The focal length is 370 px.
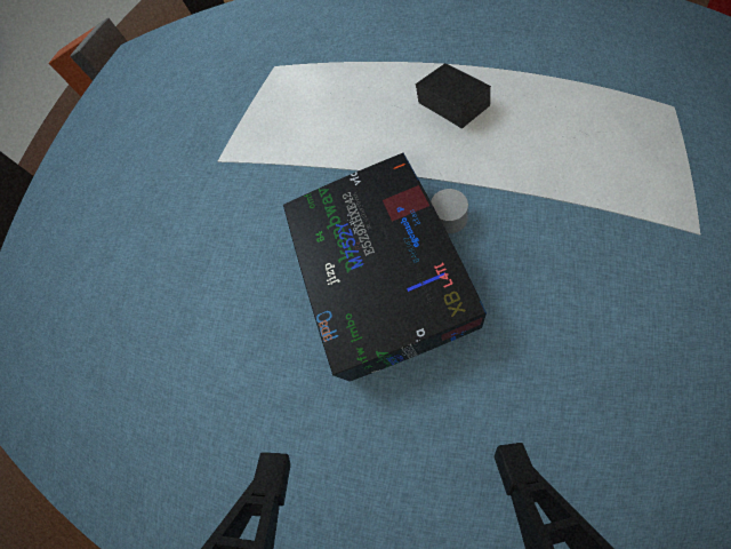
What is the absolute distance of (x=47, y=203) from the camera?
0.61m

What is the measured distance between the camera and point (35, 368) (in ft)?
1.45

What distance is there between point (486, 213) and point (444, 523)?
0.29 m

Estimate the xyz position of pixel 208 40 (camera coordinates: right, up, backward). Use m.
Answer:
(-0.348, 0.517, -0.661)

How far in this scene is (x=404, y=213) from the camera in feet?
1.05

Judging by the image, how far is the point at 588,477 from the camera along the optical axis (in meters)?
0.25

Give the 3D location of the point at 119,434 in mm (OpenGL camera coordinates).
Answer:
(-307, -199, -364)

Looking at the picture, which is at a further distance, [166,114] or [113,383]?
[166,114]

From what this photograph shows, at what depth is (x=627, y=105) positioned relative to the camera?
14.42 inches

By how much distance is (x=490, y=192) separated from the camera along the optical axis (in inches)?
14.47

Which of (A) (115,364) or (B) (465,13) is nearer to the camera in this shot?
(A) (115,364)

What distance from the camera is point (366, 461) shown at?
0.30 metres

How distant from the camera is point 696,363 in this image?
252 mm

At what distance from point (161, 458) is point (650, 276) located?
554 mm

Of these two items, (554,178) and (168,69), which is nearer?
(554,178)

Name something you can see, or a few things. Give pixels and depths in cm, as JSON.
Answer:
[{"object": "cylinder", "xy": [451, 209], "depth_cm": 34.2}, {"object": "box", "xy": [380, 270], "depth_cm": 30.6}]

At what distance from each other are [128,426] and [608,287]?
55.2cm

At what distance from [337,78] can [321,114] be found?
0.08m
